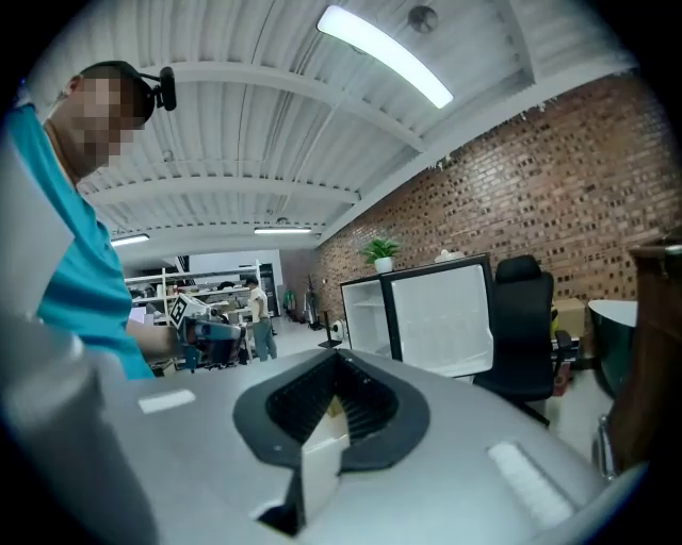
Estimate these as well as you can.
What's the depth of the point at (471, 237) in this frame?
49.7 in
